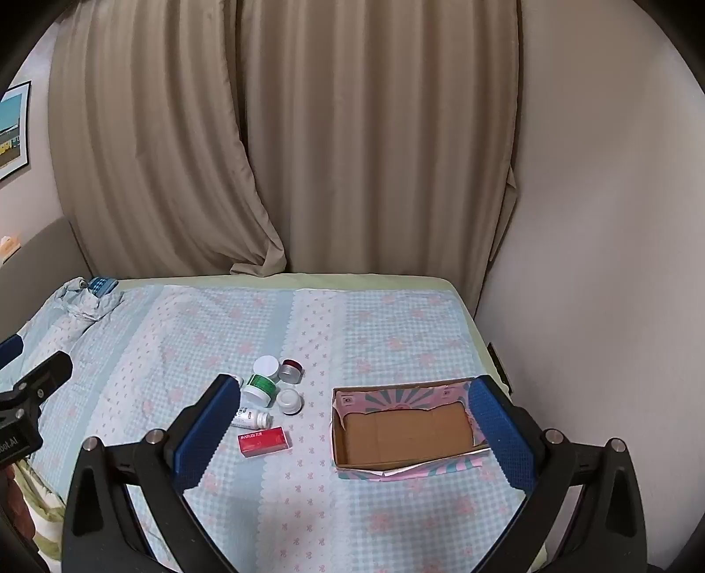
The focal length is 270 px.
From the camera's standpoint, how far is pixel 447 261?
1041 mm

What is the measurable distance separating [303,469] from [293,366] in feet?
0.841

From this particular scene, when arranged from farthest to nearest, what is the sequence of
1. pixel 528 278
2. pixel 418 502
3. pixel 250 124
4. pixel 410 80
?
pixel 528 278, pixel 250 124, pixel 410 80, pixel 418 502

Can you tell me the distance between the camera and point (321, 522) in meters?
0.374

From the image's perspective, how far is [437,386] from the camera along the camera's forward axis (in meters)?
0.534

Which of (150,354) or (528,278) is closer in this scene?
(150,354)

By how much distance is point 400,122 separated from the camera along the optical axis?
0.717 meters

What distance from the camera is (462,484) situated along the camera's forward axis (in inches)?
16.68

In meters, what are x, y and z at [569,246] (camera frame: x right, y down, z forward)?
(0.613, -0.148, 0.568)

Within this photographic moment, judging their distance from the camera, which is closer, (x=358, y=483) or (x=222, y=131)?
(x=358, y=483)

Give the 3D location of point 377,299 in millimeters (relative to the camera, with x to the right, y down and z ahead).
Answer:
(85, 4, 901)

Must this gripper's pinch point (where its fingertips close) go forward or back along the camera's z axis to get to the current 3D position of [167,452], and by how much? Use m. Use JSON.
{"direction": "back", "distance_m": 0.074}

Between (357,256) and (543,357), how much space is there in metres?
0.767

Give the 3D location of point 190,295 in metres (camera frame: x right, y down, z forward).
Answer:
(-0.610, -0.013, 0.884)

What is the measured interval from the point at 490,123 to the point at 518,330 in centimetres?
72.0

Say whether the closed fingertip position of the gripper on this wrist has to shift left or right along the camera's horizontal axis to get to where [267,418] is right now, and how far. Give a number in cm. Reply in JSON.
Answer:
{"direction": "left", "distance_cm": 19.3}

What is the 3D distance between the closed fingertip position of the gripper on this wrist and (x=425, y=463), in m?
0.387

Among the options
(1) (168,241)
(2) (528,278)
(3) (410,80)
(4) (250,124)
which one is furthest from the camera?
(1) (168,241)

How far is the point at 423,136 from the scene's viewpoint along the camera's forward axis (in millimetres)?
734

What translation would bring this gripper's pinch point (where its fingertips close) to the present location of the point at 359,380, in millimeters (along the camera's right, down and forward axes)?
(17, 170, 527)

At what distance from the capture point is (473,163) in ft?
2.510

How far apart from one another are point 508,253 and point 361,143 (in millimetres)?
660

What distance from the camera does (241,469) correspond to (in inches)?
17.89

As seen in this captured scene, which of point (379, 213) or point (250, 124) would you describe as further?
point (379, 213)

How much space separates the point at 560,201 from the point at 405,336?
63.8 cm

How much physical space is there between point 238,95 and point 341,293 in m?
0.767

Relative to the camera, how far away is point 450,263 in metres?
1.038
